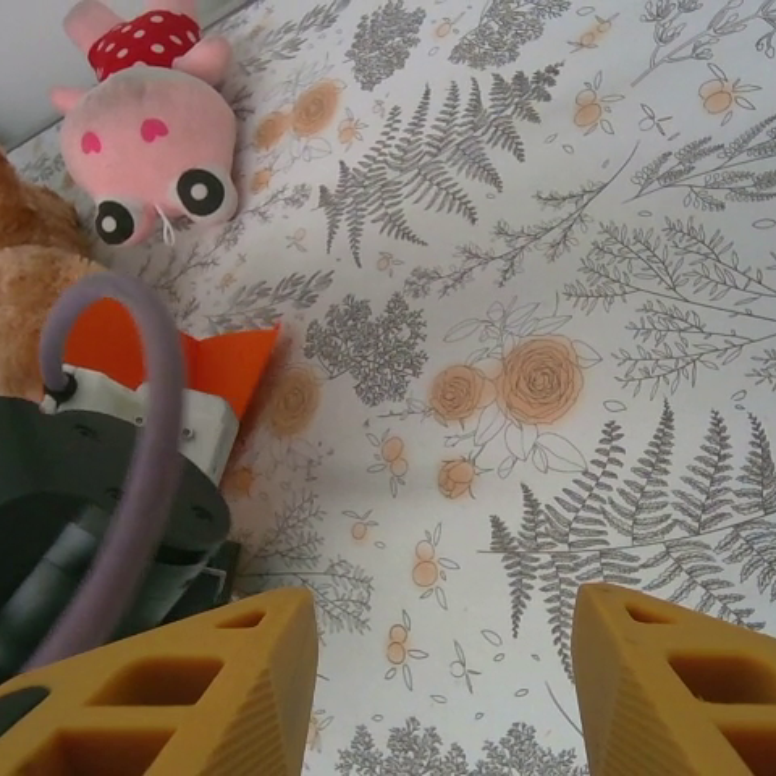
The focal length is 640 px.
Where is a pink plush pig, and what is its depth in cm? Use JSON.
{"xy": [146, 138], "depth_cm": 38.5}
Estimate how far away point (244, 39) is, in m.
0.474
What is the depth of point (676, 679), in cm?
6.6
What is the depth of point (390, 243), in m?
0.345
